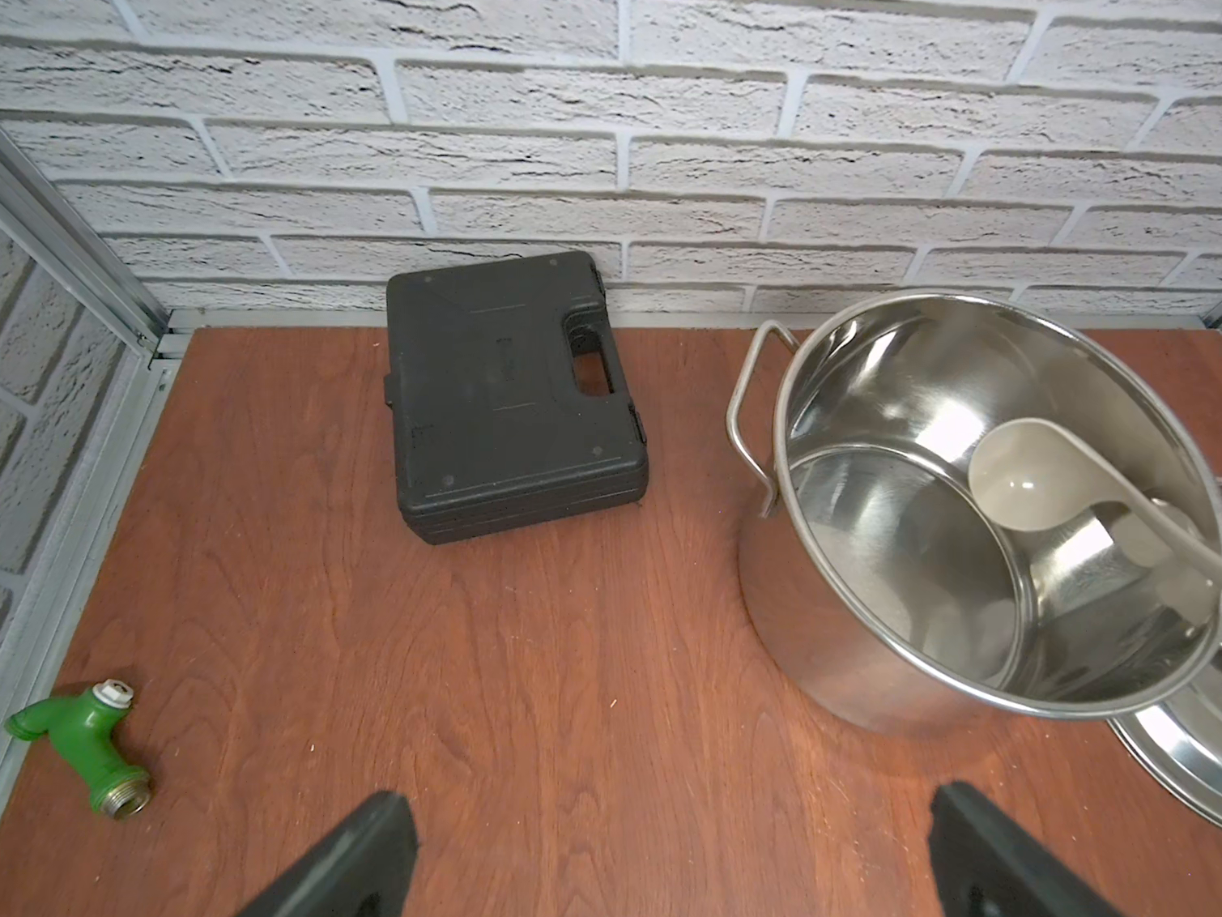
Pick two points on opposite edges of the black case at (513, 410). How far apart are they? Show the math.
Real span: about 23.0 cm
Edge pixels: (492, 261), (529, 523)
Apparent span = sqrt((529 - 492)^2 + (523 - 261)^2) = 265 px
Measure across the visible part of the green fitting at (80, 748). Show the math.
Real span: about 7.7 cm
Edge pixels: (64, 697), (101, 812)
Apparent span = sqrt((101 - 64)^2 + (812 - 697)^2) = 121 px
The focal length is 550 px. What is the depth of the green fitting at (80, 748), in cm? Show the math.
Distance from the camera = focal length * real span / apparent span = 550 * 7.7 / 121 = 35.0 cm
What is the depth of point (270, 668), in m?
0.394
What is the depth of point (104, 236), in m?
0.477
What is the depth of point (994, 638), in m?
0.441
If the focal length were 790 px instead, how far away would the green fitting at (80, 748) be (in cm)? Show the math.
Distance from the camera = focal length * real span / apparent span = 790 * 7.7 / 121 = 50.3 cm
